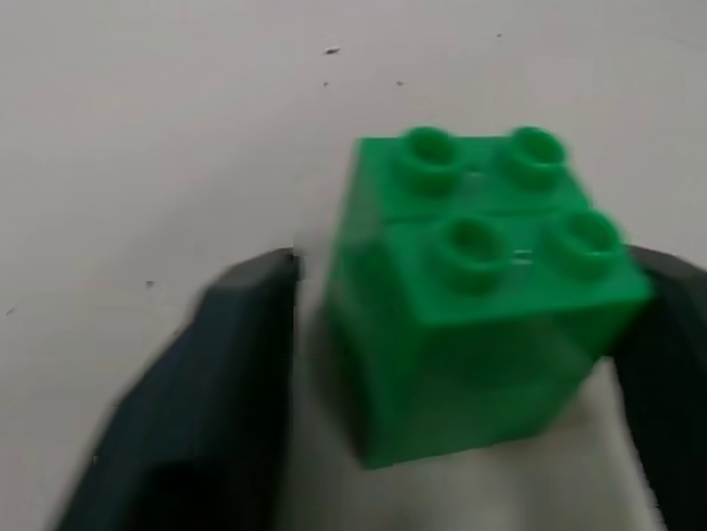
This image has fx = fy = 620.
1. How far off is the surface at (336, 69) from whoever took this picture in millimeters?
Approximately 151 mm.
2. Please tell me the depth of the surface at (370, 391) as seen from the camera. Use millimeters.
Approximately 89 mm.
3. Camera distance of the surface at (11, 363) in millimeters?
Approximately 91 mm.
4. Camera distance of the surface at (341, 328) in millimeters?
Approximately 99 mm.
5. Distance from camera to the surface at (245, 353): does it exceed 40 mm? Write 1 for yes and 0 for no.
1
